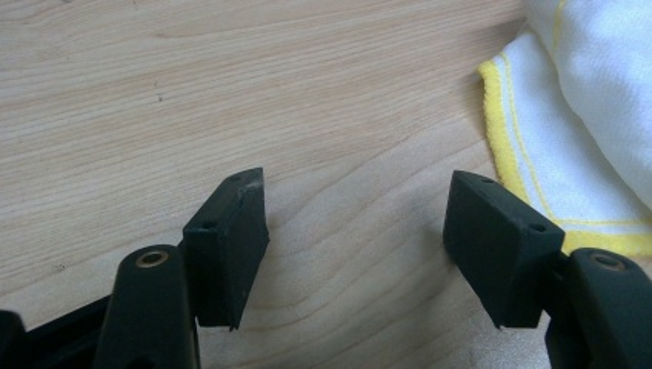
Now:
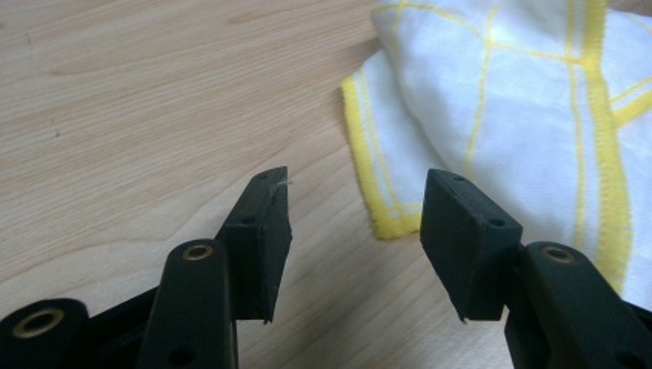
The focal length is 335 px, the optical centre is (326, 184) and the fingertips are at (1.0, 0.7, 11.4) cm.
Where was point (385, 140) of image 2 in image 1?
[532, 140]
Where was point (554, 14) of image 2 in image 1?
out of view
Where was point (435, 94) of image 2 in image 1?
[620, 87]
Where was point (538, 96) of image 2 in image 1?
out of view
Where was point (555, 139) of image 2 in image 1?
out of view
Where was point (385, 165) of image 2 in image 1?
[533, 169]
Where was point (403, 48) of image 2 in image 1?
[577, 28]
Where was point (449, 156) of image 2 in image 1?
[632, 164]
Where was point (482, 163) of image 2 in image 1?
out of view
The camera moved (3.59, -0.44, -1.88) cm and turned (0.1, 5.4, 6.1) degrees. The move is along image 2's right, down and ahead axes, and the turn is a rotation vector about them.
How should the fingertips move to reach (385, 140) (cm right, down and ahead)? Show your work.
Match in image 1: (532, 140)
Lens distortion: small
Without the rotation = (532, 140) rotated by (-0.1, -5.4, -6.1) degrees = (485, 124)
Parallax in x = 485 - 385 = 100 px
Pixels from centre = 485 - 326 = 159 px
Depth = (focal length × move right - pixels from centre × move ahead) / parallax = (335 × 3.59 - 159 × (-1.88)) / 100 = (1202.65 - (-298.92)) / 100 = 1501.57 / 100 = 15.0 cm
Right of the camera = (x - centre x) × depth / focal length = (385 - 326) × 15.0 / 335 = 2.6 cm
Down from the camera = (y - centre y) × depth / focal length = (140 - 184) × 15.0 / 335 = -2.0 cm
Offset = (right, down, depth) - fingertips = (2.6, -2.0, 15.0) - (1.0, 0.7, 11.4) = (1.6, -2.7, 3.6) cm
Between the fingers? no
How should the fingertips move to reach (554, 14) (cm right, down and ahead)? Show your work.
Match in image 1: out of view, so can't triangulate
Estimated depth ≈ 14.7 cm
Right of the camera ≈ 10.1 cm
Down from the camera ≈ -7.6 cm
Offset = (right, down, depth) - fingertips = (10.1, -7.6, 14.7) - (1.0, 0.7, 11.4) = (9.1, -8.3, 3.3) cm
Between the fingers? no
